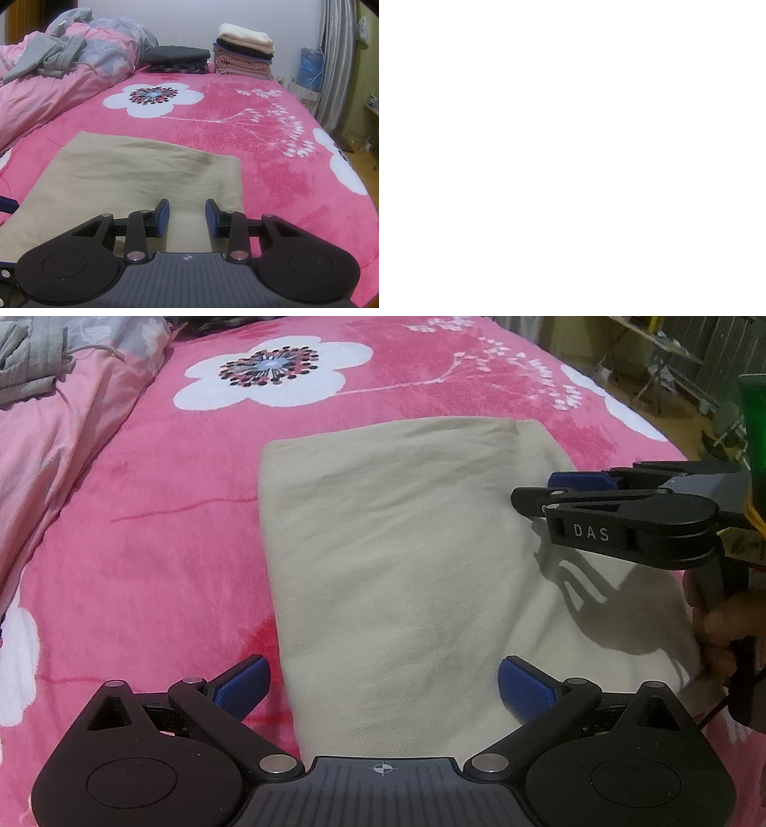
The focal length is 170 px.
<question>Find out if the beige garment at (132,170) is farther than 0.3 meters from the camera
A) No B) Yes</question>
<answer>A</answer>
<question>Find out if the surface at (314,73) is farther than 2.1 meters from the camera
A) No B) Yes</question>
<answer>A</answer>
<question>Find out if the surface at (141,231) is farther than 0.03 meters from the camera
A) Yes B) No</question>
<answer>A</answer>
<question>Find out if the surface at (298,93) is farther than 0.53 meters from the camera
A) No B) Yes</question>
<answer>B</answer>
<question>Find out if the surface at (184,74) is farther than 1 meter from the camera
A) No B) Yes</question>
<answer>A</answer>
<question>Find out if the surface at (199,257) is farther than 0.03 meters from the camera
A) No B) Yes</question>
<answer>B</answer>
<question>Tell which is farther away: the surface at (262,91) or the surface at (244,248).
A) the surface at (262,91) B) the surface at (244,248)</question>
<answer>A</answer>
